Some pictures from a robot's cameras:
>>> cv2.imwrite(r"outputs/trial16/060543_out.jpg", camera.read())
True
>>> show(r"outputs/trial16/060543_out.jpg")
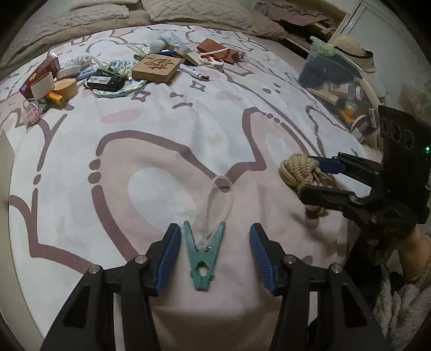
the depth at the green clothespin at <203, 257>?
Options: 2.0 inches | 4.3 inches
4.3 inches
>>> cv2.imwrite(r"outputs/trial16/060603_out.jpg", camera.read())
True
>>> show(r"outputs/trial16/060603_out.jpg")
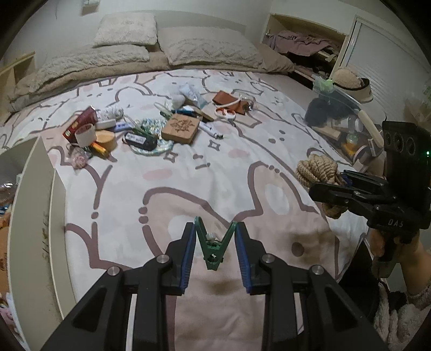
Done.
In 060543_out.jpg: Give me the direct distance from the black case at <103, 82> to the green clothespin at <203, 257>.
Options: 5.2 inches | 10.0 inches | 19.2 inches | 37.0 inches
10.0 inches
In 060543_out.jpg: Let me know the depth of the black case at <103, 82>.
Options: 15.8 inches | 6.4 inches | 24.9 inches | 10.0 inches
6.4 inches
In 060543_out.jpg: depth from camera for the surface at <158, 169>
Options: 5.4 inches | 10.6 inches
5.4 inches
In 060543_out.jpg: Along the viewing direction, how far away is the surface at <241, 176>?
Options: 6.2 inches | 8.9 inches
6.2 inches
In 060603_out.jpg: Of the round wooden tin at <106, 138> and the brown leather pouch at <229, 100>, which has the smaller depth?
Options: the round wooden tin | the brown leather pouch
the round wooden tin
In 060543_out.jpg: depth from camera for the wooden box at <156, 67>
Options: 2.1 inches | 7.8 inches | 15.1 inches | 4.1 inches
7.8 inches
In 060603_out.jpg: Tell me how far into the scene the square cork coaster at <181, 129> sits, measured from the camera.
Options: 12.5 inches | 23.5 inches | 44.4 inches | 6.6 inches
12.5 inches
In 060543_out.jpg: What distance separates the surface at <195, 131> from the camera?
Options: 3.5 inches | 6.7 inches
6.7 inches
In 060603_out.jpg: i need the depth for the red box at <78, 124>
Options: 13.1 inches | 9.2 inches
9.2 inches
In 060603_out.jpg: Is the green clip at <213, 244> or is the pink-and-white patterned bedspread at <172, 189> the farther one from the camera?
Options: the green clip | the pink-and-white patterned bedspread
the pink-and-white patterned bedspread
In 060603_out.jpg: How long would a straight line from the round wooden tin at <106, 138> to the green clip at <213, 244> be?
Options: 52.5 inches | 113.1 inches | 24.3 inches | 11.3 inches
11.3 inches
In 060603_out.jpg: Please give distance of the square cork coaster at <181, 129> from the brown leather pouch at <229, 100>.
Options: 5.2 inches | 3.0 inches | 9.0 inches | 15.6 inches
9.0 inches
